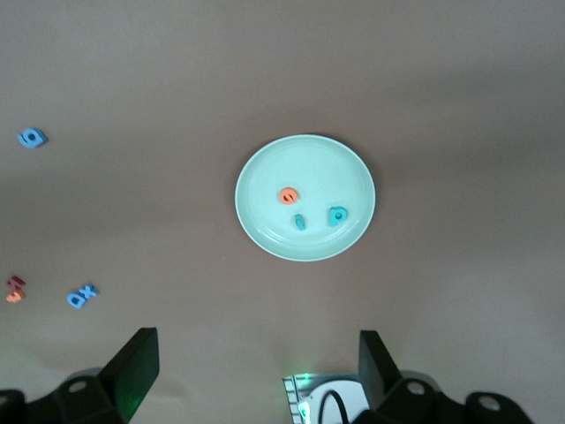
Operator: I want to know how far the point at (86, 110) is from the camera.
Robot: Roughly 46.7 cm.
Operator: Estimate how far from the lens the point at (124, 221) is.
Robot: Roughly 54.6 cm.
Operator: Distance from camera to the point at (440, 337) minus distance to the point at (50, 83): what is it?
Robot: Roughly 17.3 cm.
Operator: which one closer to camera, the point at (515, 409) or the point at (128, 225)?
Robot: The point at (515, 409).
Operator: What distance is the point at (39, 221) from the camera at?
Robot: Roughly 55.4 cm.
